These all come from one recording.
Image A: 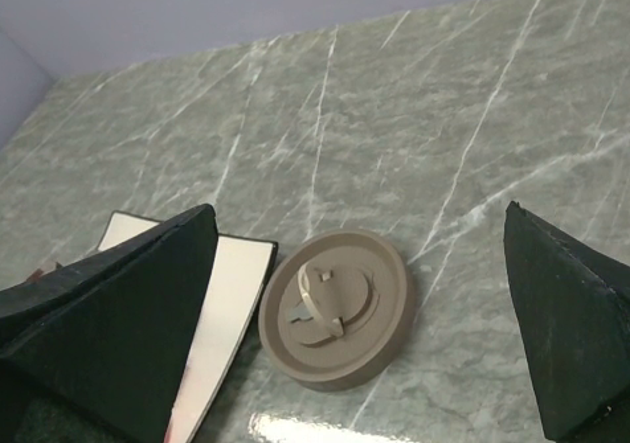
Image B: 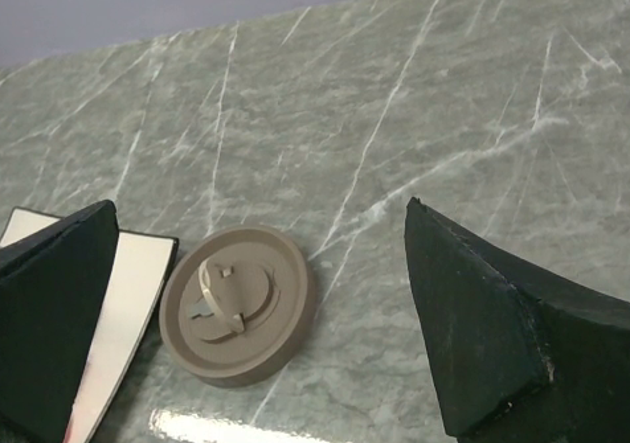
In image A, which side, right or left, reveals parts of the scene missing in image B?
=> left
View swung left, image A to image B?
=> no
